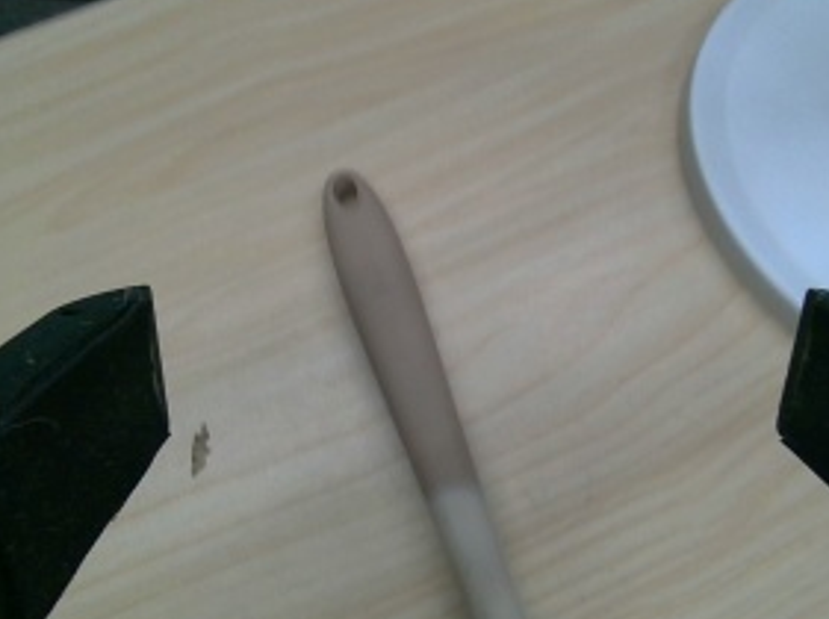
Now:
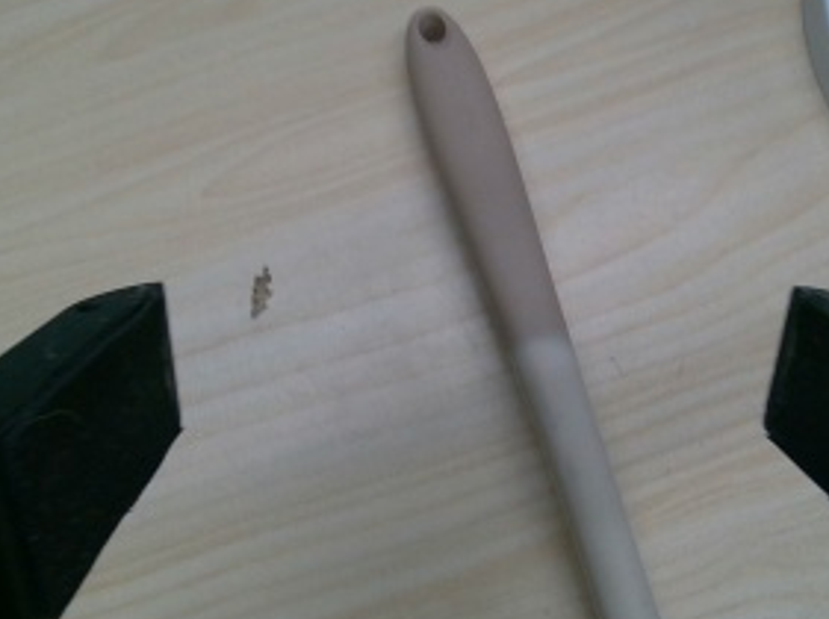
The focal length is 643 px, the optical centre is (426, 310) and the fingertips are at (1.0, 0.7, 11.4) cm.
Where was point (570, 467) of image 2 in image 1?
[482, 603]
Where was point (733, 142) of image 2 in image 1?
[625, 275]
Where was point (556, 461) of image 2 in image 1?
[471, 600]
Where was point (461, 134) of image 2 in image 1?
[372, 291]
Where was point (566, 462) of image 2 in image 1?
[478, 600]
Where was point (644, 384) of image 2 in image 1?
[556, 515]
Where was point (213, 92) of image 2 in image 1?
[151, 258]
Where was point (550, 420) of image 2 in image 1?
[465, 559]
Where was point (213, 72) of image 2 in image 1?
[151, 238]
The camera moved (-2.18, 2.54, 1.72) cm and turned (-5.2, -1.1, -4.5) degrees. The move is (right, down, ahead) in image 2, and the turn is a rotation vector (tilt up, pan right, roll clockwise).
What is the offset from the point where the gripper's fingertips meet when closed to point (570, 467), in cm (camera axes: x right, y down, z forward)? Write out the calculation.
In image 1: (482, 603)
Lens distortion: small
With the camera's turn undone = (482, 603) rotated by (5.2, 1.1, 4.5) degrees = (472, 539)
Shift in x = 472 - 570 = -98 px
Pixels from centre = 472 - 426 = 46 px
Depth = (focal length * move right - pixels from centre * move ahead) / shift = (643 * (-2.18) - 46 * 1.72) / (-98) = (-1401.74 - 79.12) / (-98) = -1480.86 / (-98) = 15.1 cm
Right of the camera = (x - centre x) * depth / focal length = (570 - 426) * 15.1 / 643 = 3.4 cm
Down from the camera = (y - centre y) * depth / focal length = (467 - 310) * 15.1 / 643 = 3.7 cm
Offset = (right, down, depth) - fingertips = (3.4, 3.7, 15.1) - (1.0, 0.7, 11.4) = (2.4, 3.0, 3.7) cm
Between the fingers? no
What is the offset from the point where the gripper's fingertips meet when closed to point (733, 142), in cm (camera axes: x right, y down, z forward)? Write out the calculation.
In image 1: (625, 275)
Lens distortion: small
With the camera's turn undone = (625, 275) rotated by (5.2, 1.1, 4.5) degrees = (645, 232)
Shift in y = 232 - 142 = 90 px
Pixels from centre = 232 - 310 = -78 px
Depth = (focal length * move down - pixels from centre * move ahead) / shift = (643 * 2.54 - (-78) * 1.72) / 90 = (1633.22 - (-134.16)) / 90 = 1767.38 / 90 = 19.6 cm
Right of the camera = (x - centre x) * depth / focal length = (733 - 426) * 19.6 / 643 = 9.4 cm
Down from the camera = (y - centre y) * depth / focal length = (142 - 310) * 19.6 / 643 = -5.1 cm
Offset = (right, down, depth) - fingertips = (9.4, -5.1, 19.6) - (1.0, 0.7, 11.4) = (8.4, -5.8, 8.2) cm
Between the fingers? no
